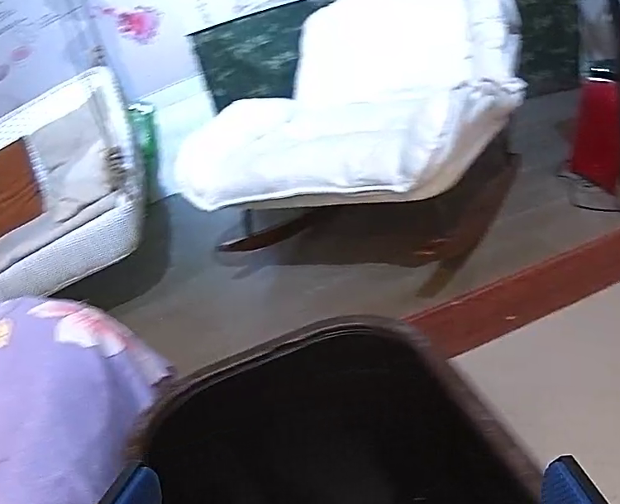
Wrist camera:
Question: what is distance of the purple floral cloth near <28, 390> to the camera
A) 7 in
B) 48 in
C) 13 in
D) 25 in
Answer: C

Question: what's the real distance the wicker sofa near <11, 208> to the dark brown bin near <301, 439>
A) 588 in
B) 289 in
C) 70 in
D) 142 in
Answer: C

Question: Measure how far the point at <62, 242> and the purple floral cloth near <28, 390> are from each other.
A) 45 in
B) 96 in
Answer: A

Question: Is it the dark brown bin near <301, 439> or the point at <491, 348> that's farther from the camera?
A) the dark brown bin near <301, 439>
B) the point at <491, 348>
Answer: B

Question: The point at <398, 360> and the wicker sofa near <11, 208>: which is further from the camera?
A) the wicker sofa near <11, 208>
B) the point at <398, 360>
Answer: A

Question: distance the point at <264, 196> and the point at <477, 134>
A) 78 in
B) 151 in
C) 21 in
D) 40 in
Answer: C

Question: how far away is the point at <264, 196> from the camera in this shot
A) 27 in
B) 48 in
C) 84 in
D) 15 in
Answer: B

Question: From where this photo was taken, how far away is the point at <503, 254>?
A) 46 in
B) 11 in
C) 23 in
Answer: A

